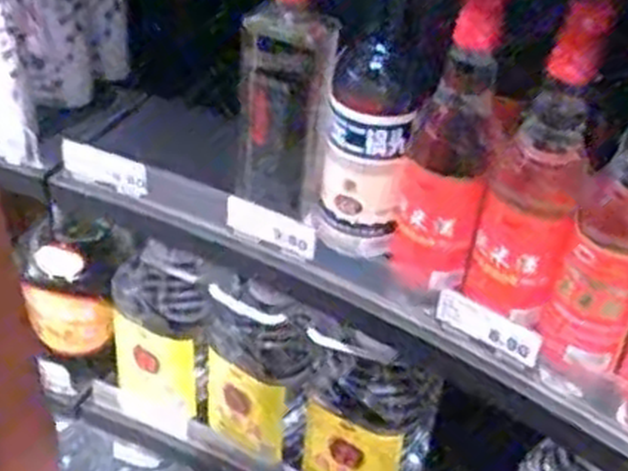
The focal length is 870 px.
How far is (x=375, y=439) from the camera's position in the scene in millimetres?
843

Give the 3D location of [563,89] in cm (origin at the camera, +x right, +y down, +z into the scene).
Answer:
(17.2, -10.1, 59.9)

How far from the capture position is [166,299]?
91.3 centimetres

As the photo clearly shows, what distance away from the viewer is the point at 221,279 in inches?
33.64

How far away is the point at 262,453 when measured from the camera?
0.939 m

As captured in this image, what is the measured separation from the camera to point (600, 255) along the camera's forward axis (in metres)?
0.597

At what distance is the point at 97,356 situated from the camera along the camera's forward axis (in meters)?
1.000

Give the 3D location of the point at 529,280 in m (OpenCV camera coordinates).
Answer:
(0.161, 0.034, 0.643)

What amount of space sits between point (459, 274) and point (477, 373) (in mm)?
90

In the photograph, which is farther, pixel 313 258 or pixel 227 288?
pixel 227 288

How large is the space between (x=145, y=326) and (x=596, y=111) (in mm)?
544

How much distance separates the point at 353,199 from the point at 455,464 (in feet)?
0.916

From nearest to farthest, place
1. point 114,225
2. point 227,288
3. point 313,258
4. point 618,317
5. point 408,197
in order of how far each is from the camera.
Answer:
point 618,317, point 408,197, point 313,258, point 227,288, point 114,225

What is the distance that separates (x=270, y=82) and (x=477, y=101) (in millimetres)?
170

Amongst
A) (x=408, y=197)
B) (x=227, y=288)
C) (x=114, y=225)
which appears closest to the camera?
(x=408, y=197)

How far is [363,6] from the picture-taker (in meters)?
0.638

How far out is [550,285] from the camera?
0.633 meters

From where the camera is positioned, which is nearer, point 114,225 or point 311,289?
point 311,289

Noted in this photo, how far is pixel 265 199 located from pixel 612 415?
0.334 metres

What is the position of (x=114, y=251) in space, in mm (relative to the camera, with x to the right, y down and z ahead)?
(-221, 18, 971)

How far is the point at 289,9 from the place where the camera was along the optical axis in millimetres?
670

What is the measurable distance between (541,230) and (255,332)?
34.4 cm

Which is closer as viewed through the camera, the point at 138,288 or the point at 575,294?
the point at 575,294
